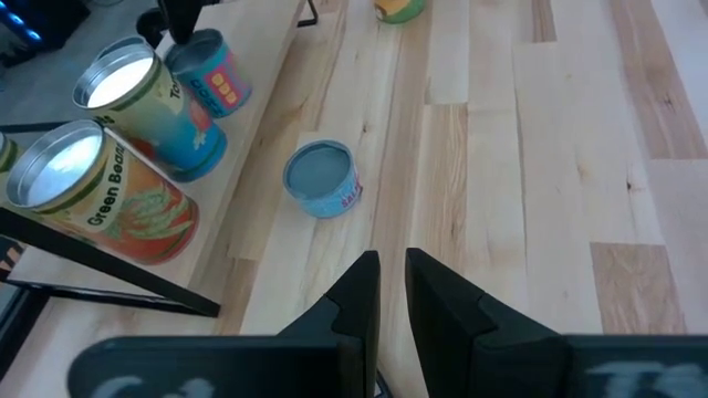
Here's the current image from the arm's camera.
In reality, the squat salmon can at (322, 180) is 6.3 centimeters wide.
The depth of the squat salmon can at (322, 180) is 32.4 centimeters.
